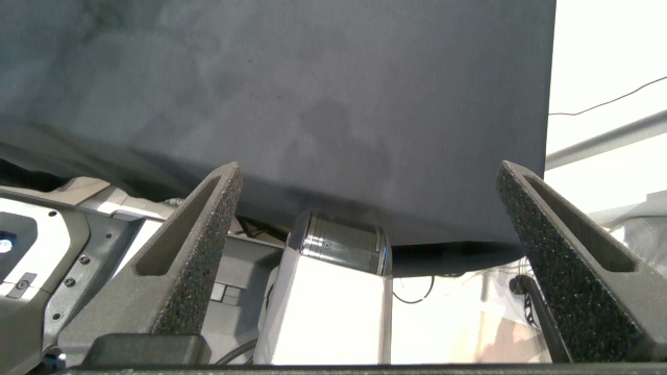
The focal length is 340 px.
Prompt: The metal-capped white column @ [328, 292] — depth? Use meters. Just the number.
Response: 0.239

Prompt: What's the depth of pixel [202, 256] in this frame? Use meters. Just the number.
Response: 0.090

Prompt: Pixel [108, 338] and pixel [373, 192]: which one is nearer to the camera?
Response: pixel [108, 338]

